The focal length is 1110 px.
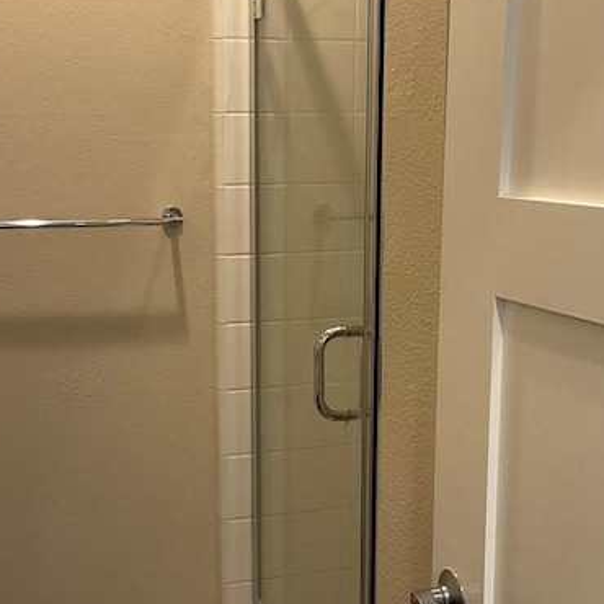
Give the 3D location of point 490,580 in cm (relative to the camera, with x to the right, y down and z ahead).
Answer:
(20, 30, 120)

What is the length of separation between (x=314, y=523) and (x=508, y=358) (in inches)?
40.7

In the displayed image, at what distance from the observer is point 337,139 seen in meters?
1.88

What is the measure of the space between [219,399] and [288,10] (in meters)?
0.81

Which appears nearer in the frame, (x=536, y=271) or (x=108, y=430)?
(x=536, y=271)

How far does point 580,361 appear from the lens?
1.03 meters

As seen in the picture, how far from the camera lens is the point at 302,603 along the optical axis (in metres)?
2.19

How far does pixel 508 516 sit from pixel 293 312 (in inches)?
40.4

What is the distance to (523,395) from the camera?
44.5 inches

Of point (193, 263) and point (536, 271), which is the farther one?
point (193, 263)

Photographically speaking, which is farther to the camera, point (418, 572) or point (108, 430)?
point (108, 430)

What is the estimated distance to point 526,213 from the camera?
1.09 meters

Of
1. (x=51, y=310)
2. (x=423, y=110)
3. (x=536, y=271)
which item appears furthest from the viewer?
(x=51, y=310)

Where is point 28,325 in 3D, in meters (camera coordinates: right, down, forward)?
(-0.55, 0.05, 2.23)

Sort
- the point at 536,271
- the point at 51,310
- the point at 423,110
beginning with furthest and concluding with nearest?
the point at 51,310 > the point at 423,110 > the point at 536,271

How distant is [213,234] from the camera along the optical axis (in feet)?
7.60

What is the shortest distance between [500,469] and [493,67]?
0.42 m

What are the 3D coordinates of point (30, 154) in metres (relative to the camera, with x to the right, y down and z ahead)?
(-0.54, -0.29, 2.19)

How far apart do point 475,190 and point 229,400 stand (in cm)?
125

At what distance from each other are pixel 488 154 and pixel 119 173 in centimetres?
122

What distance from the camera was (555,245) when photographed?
105 cm

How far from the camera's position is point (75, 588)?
235 cm

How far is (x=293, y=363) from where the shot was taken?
2.16 meters
